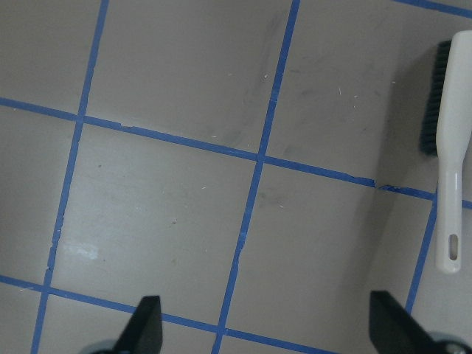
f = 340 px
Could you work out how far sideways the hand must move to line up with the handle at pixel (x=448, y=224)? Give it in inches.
right 8.5 inches

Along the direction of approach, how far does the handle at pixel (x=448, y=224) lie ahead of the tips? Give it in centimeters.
~21.2 centimeters

